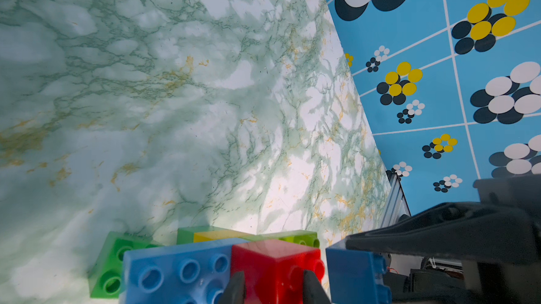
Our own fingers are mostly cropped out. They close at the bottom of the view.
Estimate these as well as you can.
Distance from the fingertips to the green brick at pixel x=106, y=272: four inches.
